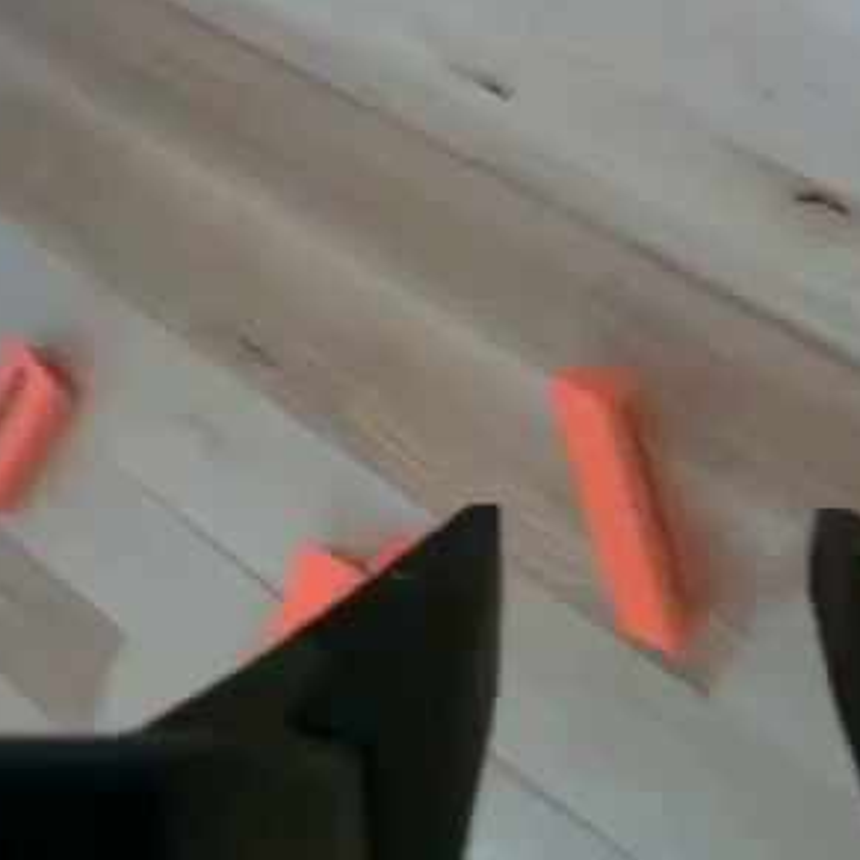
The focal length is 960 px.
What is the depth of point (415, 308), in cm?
22.1
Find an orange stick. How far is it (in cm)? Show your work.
Location: (598, 403)
Edges: (587, 372), (662, 652)
Size in the image = √((662 − 587)² + (652 − 372)²) = 290 px
Real size ≈ 6.0 cm
Distance = focal length × real size ÷ size in the image = 960 × 6.0 ÷ 290 = 19.9 cm
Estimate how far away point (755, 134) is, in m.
0.185
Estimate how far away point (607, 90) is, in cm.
19.6
